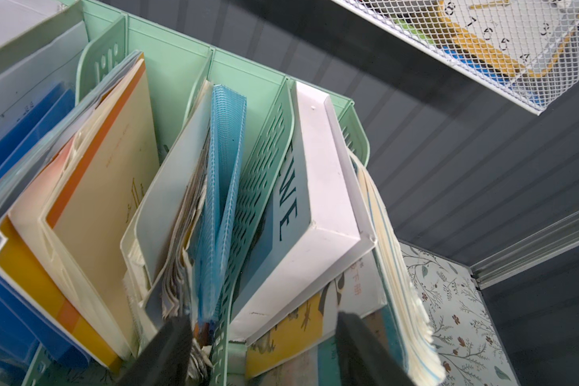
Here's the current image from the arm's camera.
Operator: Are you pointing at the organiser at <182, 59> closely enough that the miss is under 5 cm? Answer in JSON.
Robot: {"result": false}
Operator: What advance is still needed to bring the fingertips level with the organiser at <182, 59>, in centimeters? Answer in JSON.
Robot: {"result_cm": 22.6}
